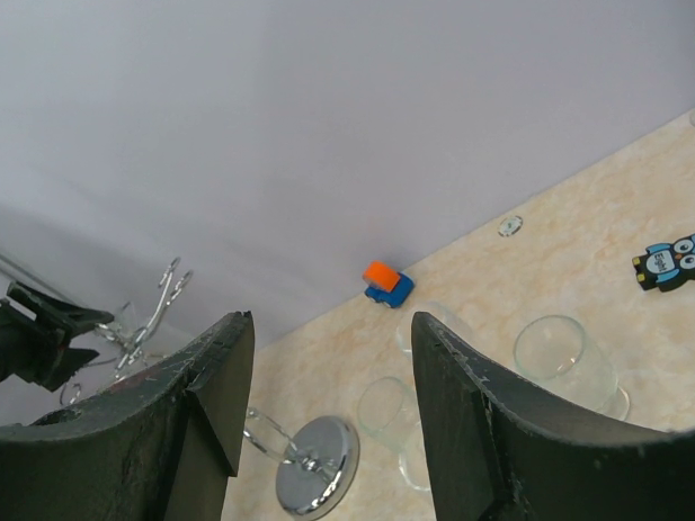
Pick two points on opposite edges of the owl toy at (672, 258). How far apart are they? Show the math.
True size ≈ 4.8 cm
Edge pixels: (667, 243), (681, 285)
Size in the image = √((681 - 667)² + (285 - 243)²) = 44 px
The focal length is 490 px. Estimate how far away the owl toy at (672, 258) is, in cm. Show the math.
Distance = focal length · true size / size in the image = 490 · 4.8 / 44 = 53.5 cm
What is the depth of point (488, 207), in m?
0.784
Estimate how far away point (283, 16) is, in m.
0.635
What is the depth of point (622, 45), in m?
0.614
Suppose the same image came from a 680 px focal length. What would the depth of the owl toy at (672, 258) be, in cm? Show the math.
Distance = focal length · true size / size in the image = 680 · 4.8 / 44 = 74.2 cm
